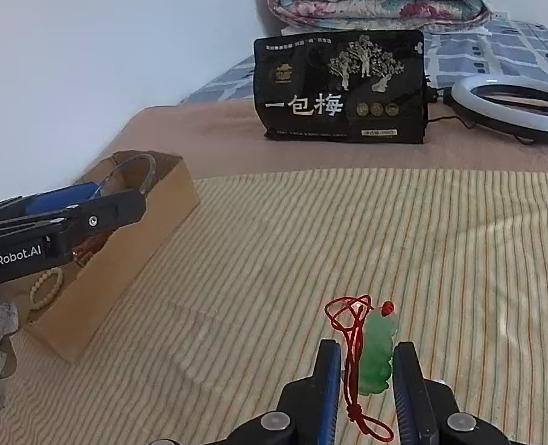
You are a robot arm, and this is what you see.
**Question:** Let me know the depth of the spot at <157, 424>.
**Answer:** 9.7 inches.

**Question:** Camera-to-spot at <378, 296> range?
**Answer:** 11.1 inches.

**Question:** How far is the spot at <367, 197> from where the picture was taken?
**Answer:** 15.0 inches.

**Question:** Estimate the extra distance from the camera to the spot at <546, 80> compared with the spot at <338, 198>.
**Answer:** 8.3 inches.

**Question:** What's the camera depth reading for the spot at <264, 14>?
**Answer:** 47.0 inches.

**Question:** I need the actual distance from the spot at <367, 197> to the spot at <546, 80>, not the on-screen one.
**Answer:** 23.6 inches.

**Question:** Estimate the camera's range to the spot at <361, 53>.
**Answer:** 17.0 inches.

